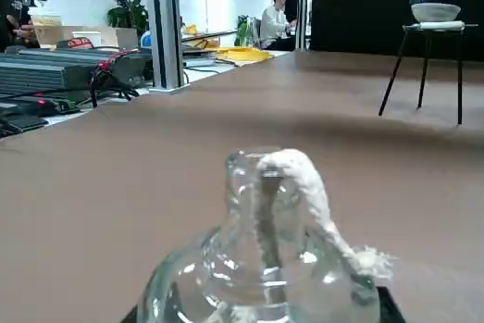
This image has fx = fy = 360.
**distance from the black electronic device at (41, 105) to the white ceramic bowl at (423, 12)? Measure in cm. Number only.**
54

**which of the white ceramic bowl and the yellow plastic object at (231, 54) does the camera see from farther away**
yellow plastic object

